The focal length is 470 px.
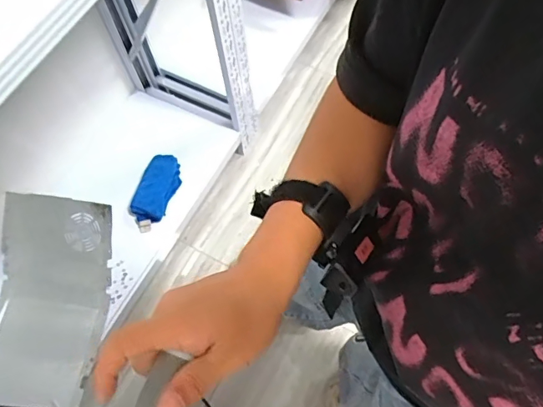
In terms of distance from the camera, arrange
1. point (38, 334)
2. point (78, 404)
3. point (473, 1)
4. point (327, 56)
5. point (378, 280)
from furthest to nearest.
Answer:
1. point (327, 56)
2. point (38, 334)
3. point (78, 404)
4. point (378, 280)
5. point (473, 1)

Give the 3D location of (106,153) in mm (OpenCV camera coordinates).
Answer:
(-512, -157, 1470)

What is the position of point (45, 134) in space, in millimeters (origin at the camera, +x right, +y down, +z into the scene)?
(-625, -191, 1309)

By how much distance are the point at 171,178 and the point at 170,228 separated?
0.15m

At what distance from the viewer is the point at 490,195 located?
258 millimetres

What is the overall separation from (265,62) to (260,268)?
54.45 inches

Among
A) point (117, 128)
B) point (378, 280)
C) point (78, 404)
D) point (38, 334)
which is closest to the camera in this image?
point (378, 280)

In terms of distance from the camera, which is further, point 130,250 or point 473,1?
point 130,250

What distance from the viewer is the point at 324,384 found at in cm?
125.3

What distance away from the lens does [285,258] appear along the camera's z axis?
0.34m

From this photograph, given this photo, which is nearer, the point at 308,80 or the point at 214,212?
the point at 214,212

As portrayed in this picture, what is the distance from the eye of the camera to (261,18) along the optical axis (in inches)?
61.13

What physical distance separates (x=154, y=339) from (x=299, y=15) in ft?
5.00

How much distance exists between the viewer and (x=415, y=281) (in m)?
0.34

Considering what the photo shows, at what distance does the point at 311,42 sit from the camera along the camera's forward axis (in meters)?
1.71

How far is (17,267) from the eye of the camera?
4.078 feet

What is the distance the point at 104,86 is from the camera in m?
1.36

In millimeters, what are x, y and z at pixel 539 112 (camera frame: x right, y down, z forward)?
(122, -42, 216)

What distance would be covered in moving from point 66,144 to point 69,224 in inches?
10.88

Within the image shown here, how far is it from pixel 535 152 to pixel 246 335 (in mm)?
199

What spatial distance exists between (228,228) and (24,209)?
56.2cm

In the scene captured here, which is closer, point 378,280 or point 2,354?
point 378,280

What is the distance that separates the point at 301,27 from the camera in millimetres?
1654
